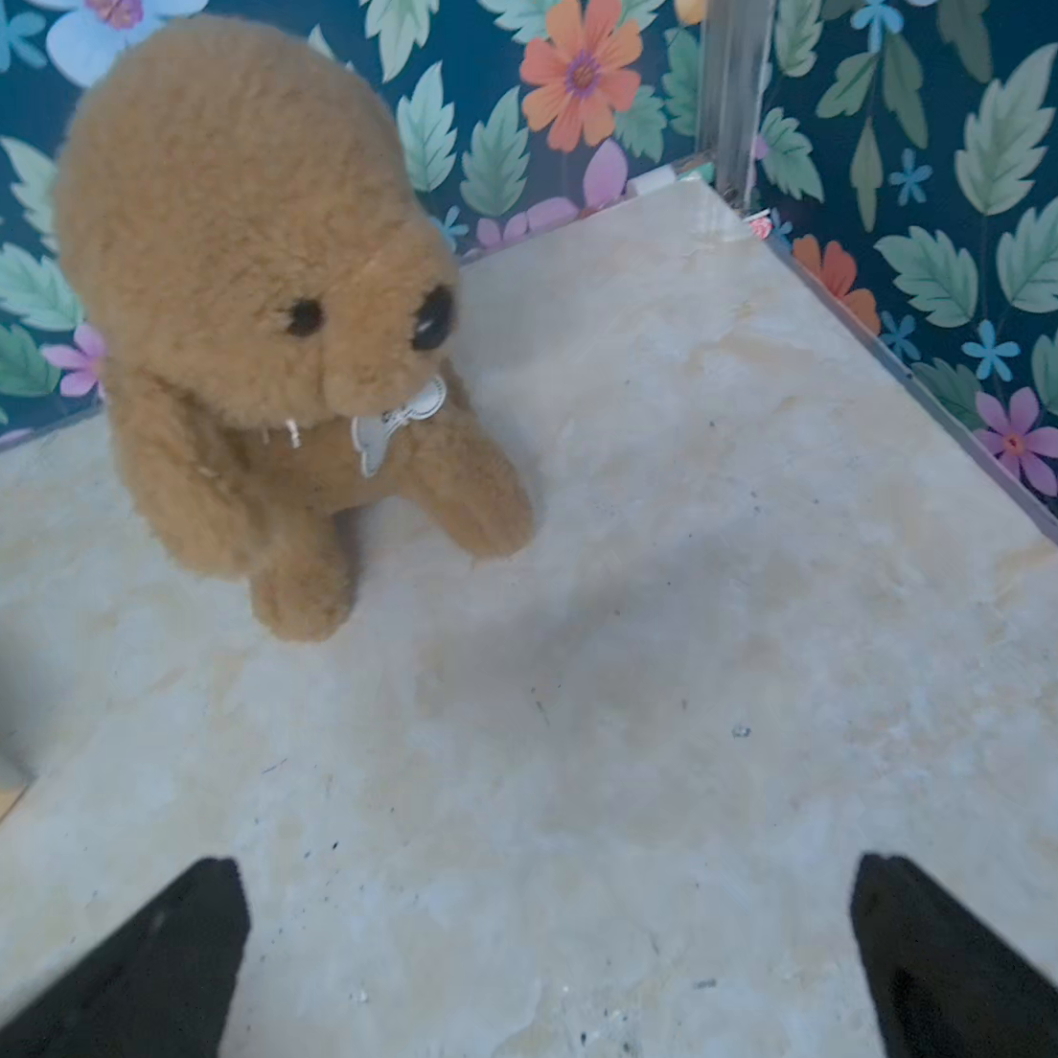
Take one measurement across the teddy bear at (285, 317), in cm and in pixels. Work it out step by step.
Real size ≈ 11.5 cm
Endpoints: (102, 375), (457, 264)
Size in pixels = sqrt((457 - 102)^2 + (375 - 264)^2) = 372 px
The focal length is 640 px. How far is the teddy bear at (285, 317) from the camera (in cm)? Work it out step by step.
Distance = focal length * real size / size in pixels = 640 * 11.5 / 372 = 19.8 cm
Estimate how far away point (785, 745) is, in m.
0.270
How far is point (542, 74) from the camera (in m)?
0.427
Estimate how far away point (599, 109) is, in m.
0.458
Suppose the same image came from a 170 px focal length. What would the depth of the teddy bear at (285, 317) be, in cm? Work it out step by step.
Distance = focal length * real size / size in pixels = 170 * 11.5 / 372 = 5.3 cm
